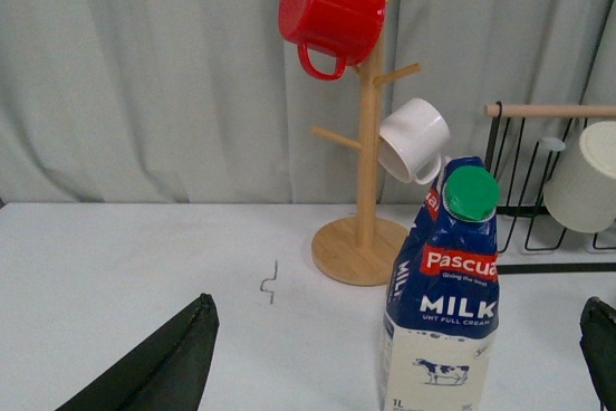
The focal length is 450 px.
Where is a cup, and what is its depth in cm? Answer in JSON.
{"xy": [331, 10], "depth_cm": 34.9}
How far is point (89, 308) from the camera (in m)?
0.453
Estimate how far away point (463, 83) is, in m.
0.512
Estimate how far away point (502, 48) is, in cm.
50.0
